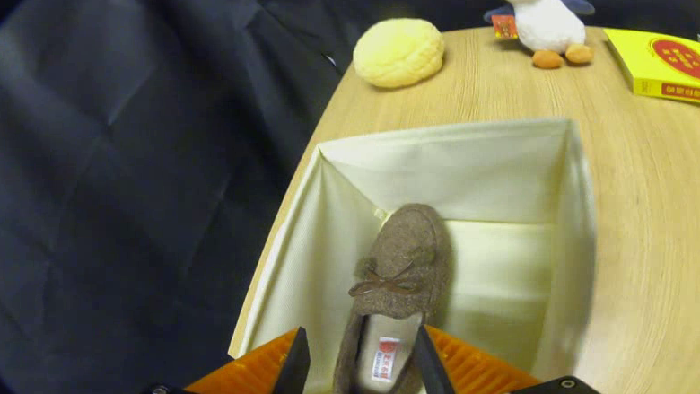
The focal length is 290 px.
What's the depth of the yellow bun-shaped toy at column 398, row 53 in this frame?

41.1cm

What's the depth of the brown felt slipper at column 397, row 283 in this frame?

24.7cm

What's the depth of the point at column 271, row 100 in this frame?

83.8cm

What's the depth of the point at column 301, row 99 in this frame?

91.1cm

